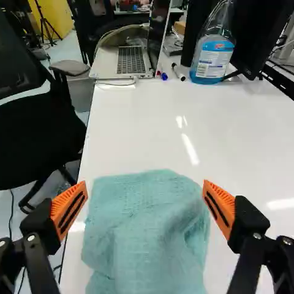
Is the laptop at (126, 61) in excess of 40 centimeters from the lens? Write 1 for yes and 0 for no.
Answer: 1
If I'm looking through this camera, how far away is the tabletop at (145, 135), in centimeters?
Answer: 33.6 centimeters
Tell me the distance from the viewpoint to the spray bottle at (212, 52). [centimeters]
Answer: 43.4 centimeters
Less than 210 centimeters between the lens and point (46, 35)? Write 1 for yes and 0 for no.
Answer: 0
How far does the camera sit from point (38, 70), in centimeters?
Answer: 60.4 centimeters
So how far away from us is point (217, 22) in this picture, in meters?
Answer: 0.402 meters
